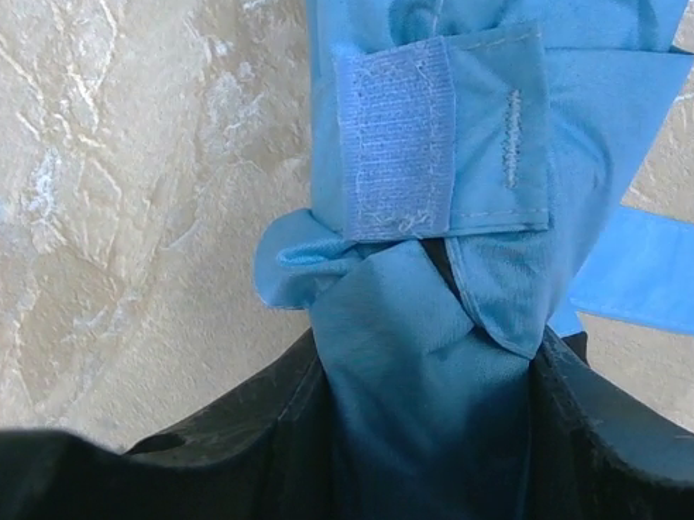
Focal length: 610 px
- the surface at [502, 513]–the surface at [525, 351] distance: 30 millimetres.
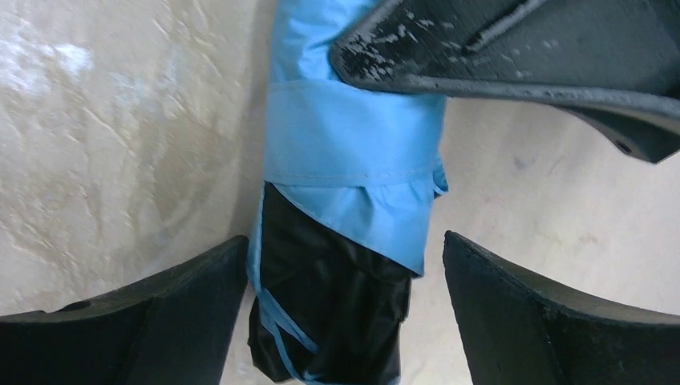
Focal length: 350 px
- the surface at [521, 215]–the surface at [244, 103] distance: 187 millimetres.
